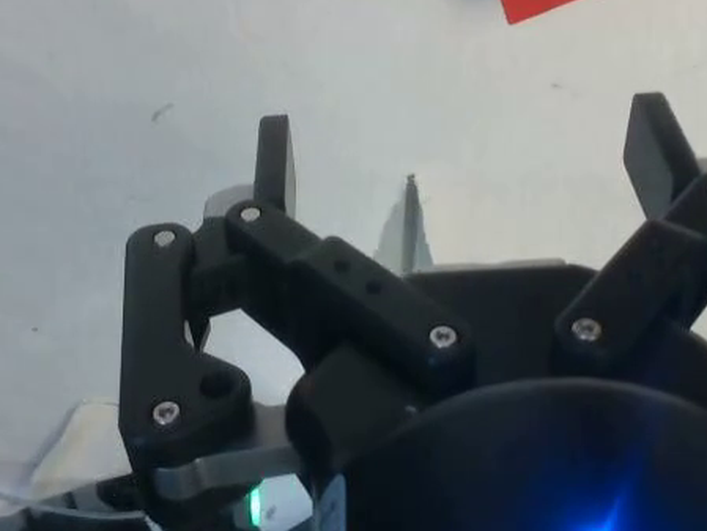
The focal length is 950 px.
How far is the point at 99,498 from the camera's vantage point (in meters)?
0.84

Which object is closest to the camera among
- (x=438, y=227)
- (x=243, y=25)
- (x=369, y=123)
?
(x=243, y=25)

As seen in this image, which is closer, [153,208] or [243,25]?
[243,25]

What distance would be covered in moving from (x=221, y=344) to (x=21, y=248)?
6.23 inches

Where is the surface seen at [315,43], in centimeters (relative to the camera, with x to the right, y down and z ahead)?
(-2.0, -12.0, 51.8)

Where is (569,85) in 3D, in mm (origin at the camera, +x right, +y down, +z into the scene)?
(123, -102, 547)

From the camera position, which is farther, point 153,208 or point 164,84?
point 153,208

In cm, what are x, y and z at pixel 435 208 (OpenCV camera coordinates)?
(5.2, -3.6, 61.1)

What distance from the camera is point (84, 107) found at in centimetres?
54.0

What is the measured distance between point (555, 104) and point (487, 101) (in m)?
0.04

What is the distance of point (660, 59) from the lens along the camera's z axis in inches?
21.15

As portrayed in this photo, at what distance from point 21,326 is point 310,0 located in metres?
0.33

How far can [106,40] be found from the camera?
51.0cm

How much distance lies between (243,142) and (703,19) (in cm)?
26.4

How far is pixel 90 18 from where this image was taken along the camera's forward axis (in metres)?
0.50

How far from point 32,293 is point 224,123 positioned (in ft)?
0.65

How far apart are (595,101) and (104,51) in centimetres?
27.8

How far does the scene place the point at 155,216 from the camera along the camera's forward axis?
1.977 feet

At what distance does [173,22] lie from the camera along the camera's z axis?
50.5cm

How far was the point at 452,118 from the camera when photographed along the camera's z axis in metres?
0.56

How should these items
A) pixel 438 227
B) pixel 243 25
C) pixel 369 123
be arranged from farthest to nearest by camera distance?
pixel 438 227, pixel 369 123, pixel 243 25

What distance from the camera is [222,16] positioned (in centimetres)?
50.3

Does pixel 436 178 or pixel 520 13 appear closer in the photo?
pixel 520 13
